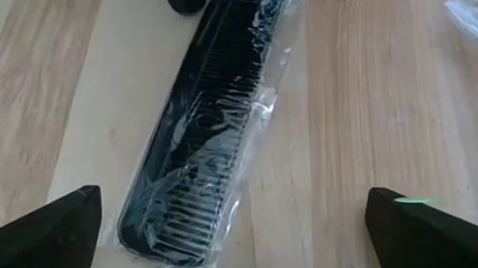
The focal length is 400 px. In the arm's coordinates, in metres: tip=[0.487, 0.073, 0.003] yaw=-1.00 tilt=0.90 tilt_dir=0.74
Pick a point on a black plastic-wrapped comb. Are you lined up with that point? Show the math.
Black plastic-wrapped comb: pixel (174, 214)
Going straight down, the gripper lands at: (240, 217)
Gap right in the image ≈ -0.020 m
Gap up in the image ≈ 0.002 m
Image right, in the arm's axes = (cos(yaw), sin(yaw)) = (cos(-1.00), sin(-1.00)) = (0.540, -0.841)
Image up, in the arm's axes = (-sin(yaw), cos(yaw)) = (0.841, 0.540)
Move = gap right · image right + gap up · image up = -0.020 · (0.540, -0.841) + 0.002 · (0.841, 0.540) = (-0.009, 0.018) m
New position = tip + move = (0.487, 0.073) + (-0.009, 0.018) = (0.478, 0.091) m
Length of the move = √((-0.009)² + 0.018²) = 0.02012 m
Lined up (within 0.02 m)? 0.02012 ≥ 0.02, so no
